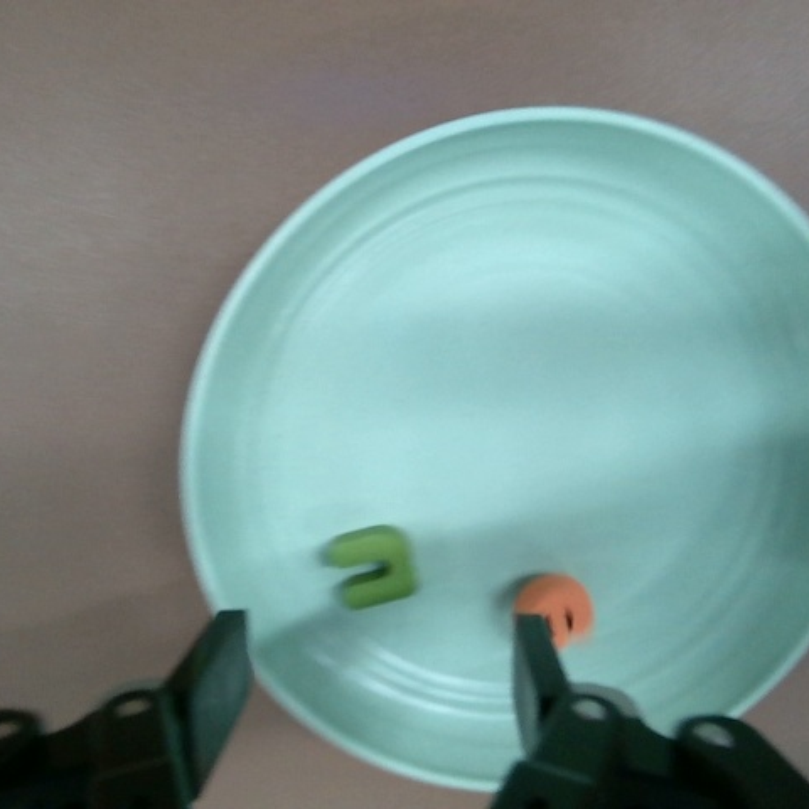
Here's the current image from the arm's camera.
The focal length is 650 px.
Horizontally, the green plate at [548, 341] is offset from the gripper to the right.
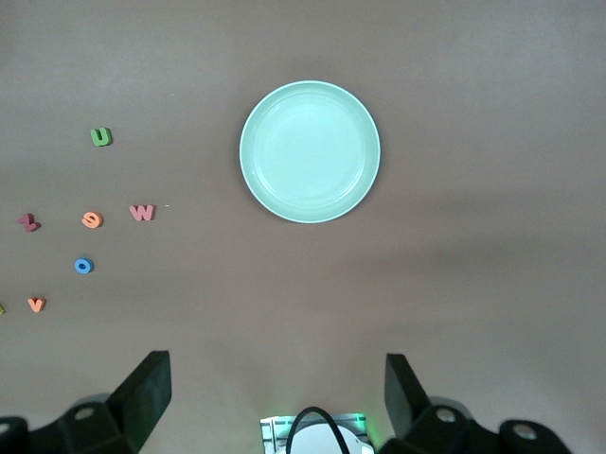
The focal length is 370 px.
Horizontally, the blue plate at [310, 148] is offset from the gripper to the right.
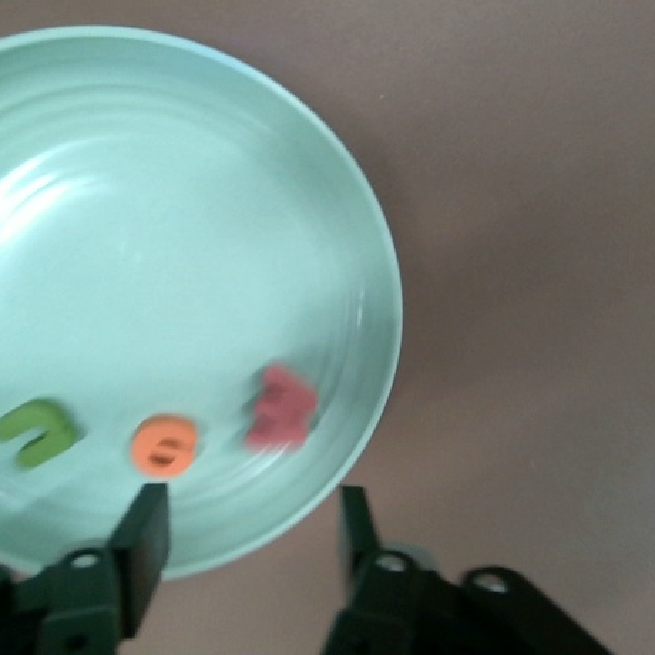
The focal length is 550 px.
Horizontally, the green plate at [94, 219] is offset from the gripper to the left.
